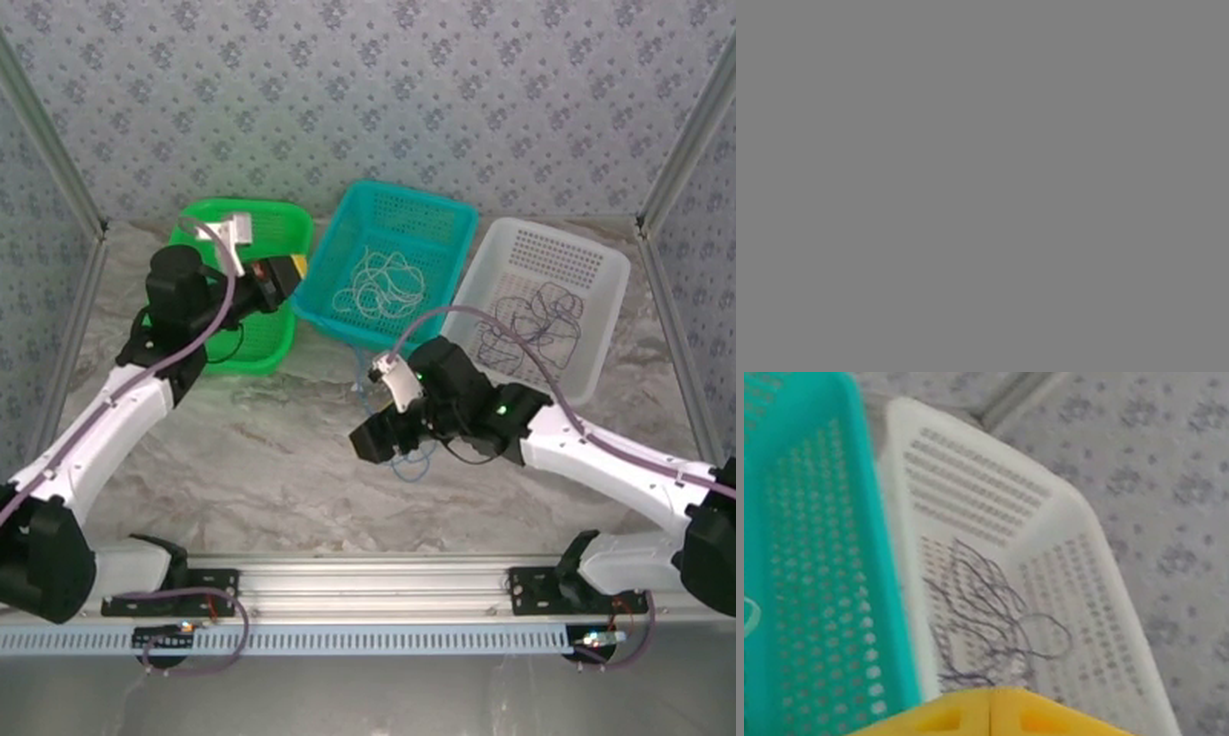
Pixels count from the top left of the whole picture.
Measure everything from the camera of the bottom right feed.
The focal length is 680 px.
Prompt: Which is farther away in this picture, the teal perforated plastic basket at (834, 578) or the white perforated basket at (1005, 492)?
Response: The white perforated basket

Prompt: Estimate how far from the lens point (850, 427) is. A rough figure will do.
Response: About 0.49 meters

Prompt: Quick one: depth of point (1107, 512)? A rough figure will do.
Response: About 0.86 meters

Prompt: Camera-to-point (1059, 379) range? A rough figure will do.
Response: About 0.88 meters

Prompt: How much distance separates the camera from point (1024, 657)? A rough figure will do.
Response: About 0.65 meters

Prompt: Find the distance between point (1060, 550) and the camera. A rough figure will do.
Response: About 0.69 meters

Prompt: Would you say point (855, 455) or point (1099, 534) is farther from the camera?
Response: Point (1099, 534)

